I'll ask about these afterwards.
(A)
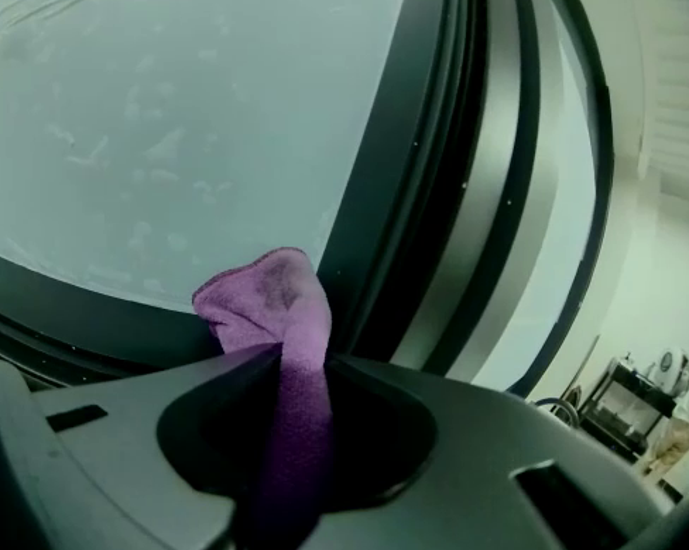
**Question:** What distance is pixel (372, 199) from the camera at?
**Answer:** 114 mm

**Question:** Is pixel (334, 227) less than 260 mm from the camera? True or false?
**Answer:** True

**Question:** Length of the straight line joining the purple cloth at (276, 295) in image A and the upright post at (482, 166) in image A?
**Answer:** 125 mm

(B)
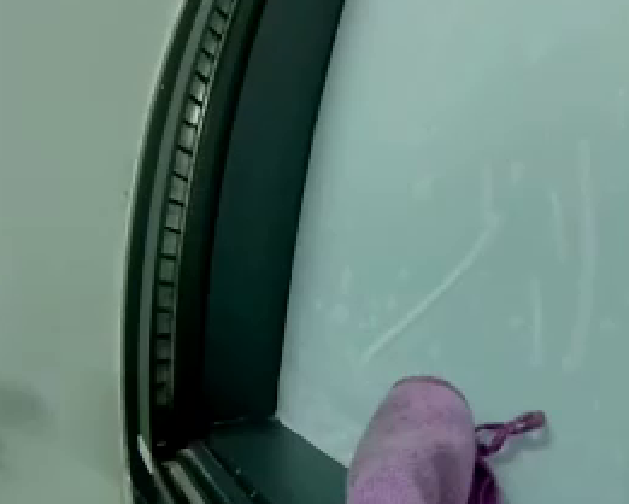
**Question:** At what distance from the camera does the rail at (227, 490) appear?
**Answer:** 148 mm

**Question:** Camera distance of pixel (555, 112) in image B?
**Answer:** 122 mm

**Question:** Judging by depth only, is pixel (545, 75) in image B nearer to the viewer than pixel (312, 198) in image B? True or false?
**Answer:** True

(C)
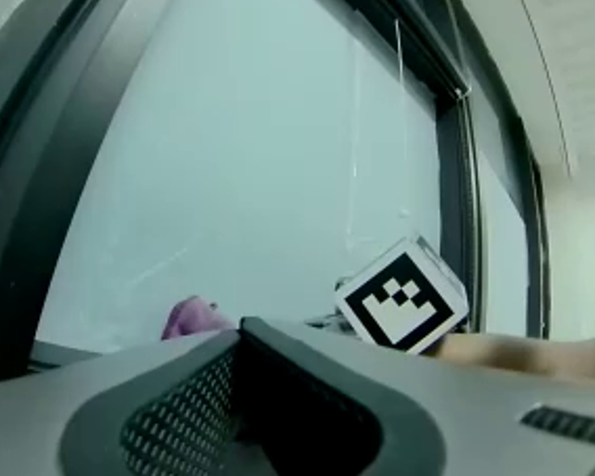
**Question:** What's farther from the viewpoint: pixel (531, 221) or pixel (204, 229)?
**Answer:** Pixel (531, 221)

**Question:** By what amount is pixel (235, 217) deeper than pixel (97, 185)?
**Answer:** 112 mm

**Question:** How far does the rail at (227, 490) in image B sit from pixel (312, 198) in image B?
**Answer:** 177 mm

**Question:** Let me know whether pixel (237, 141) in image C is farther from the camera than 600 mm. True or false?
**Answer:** False

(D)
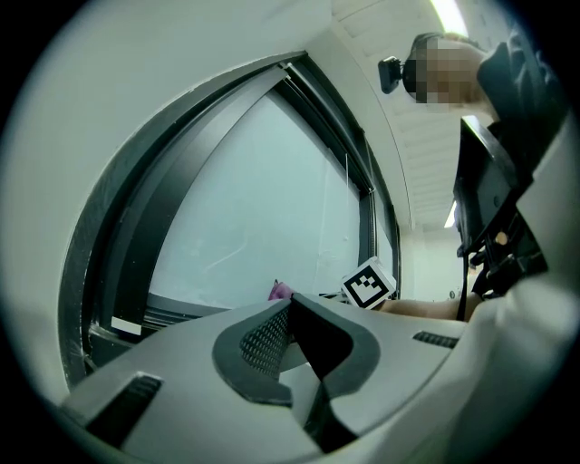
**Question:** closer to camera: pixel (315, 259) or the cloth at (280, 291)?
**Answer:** The cloth at (280, 291)

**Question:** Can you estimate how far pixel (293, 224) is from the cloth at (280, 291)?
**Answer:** 180 mm

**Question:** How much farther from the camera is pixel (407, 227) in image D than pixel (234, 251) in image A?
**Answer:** 2461 mm

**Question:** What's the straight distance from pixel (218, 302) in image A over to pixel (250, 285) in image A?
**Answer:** 25 mm

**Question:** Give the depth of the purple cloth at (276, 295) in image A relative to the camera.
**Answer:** 124 mm

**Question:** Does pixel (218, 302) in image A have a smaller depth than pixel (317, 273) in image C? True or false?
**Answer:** True

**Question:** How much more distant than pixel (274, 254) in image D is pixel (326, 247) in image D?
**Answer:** 169 mm

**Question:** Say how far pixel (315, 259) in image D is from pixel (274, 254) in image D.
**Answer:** 170 mm

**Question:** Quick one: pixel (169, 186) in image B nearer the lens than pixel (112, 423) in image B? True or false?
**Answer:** True

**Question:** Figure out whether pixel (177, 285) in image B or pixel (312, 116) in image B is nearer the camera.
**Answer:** Pixel (177, 285) in image B

